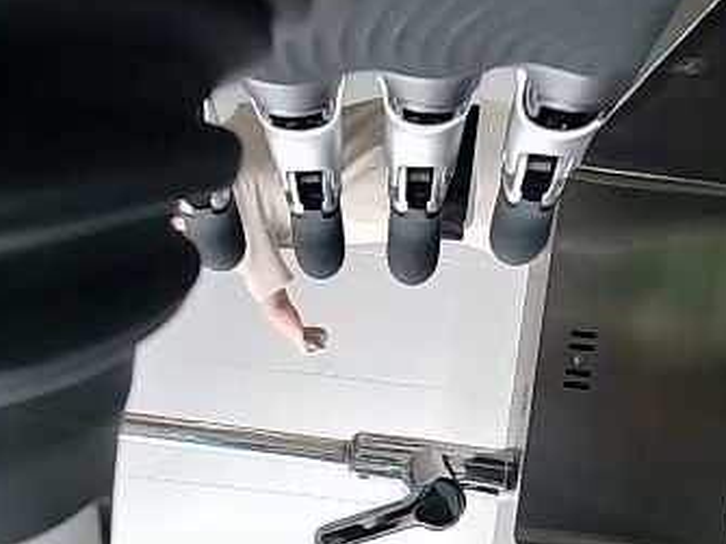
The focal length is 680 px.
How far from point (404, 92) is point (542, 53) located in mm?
29

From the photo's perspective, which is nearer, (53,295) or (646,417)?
(53,295)

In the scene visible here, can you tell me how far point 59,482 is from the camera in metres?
0.06

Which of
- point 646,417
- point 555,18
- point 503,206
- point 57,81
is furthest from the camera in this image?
point 646,417

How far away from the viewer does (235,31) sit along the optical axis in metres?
0.07

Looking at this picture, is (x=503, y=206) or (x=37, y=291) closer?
(x=37, y=291)

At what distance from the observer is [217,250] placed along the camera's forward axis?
18.7 centimetres

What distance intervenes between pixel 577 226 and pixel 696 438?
0.558 ft

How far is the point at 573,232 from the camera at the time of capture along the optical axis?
1.595 ft

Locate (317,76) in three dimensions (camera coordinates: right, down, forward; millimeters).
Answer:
(-7, -28, 104)

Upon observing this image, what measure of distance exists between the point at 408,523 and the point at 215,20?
1.459 ft

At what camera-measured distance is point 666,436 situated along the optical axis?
0.47 meters

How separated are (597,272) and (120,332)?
1.520 feet

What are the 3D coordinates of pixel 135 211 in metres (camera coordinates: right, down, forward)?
(-0.020, -0.005, 0.060)

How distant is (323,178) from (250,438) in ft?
1.28

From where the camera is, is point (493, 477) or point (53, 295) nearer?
point (53, 295)

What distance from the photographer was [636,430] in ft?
1.56

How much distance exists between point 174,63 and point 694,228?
0.48 metres

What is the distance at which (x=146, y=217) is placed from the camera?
6.2 cm

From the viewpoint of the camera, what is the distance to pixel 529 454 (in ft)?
1.59

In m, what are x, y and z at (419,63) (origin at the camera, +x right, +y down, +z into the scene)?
(0.007, -0.027, 0.096)

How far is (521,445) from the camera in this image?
49.1cm

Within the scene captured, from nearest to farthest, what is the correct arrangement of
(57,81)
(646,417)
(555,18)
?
(57,81)
(555,18)
(646,417)
